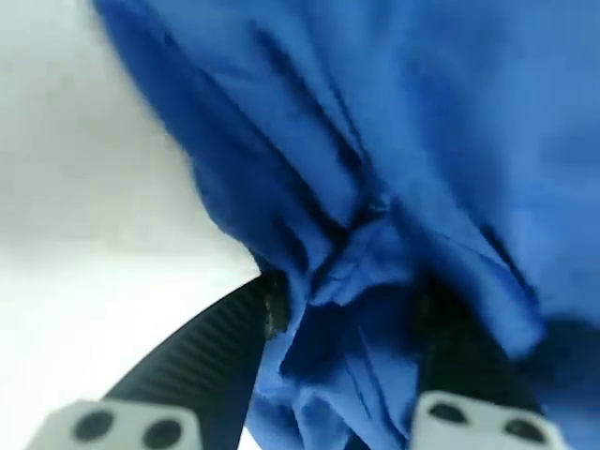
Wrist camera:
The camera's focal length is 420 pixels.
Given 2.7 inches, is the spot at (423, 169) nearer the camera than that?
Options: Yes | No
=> No
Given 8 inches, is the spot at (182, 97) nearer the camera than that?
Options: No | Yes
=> Yes
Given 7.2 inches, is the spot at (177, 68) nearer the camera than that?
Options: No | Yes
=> Yes
